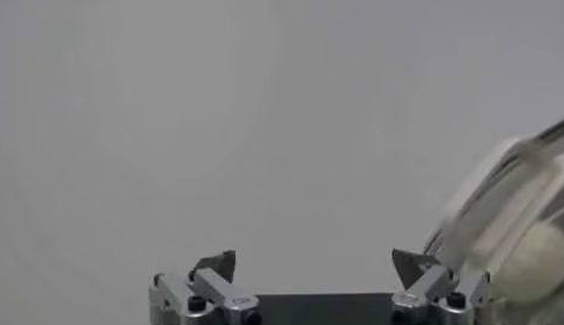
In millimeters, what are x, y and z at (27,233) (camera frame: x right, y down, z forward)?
(-376, 106, 583)

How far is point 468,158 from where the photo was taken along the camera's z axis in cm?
59.2

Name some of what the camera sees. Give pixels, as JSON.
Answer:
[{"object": "baozi", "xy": [534, 262]}]

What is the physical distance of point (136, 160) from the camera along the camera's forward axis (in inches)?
23.28

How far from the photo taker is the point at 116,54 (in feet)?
1.971

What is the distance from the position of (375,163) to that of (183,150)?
28.9cm

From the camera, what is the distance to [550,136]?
1.106ft

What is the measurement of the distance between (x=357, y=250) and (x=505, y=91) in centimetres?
33.5

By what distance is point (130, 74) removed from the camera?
599 mm

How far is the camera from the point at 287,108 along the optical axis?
1.953 feet

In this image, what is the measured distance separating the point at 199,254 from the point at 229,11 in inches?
14.56

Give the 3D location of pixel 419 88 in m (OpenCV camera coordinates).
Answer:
(0.211, -0.113, 0.597)

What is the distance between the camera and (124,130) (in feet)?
1.949

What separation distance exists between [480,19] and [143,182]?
1.879 feet

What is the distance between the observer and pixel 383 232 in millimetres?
589
